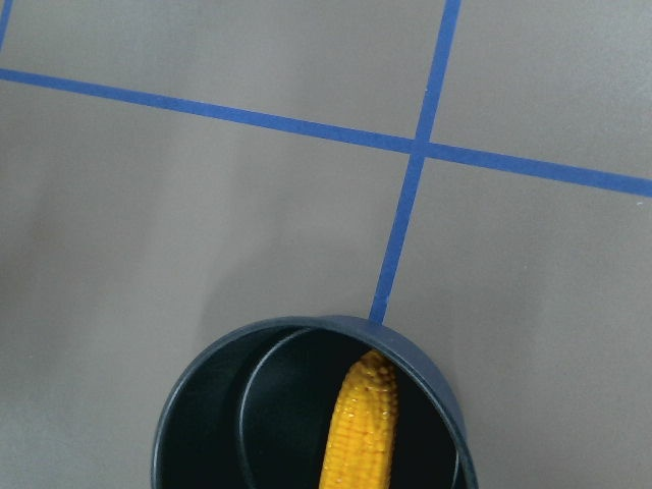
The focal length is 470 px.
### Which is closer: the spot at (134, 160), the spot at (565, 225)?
The spot at (565, 225).

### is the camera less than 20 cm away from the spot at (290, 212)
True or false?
False.

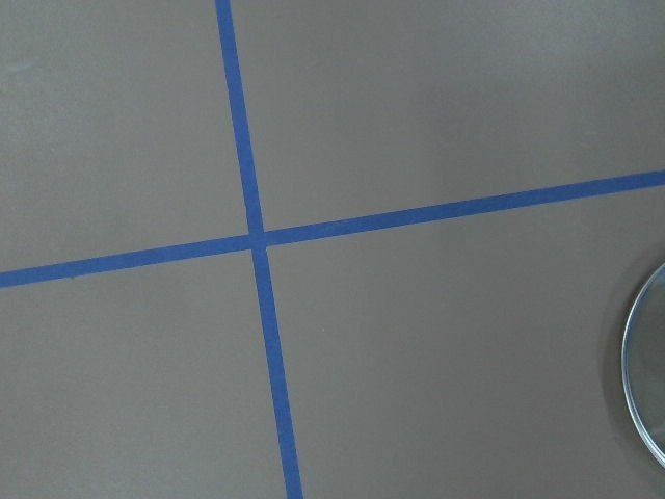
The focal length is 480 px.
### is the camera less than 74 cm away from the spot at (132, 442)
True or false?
True.

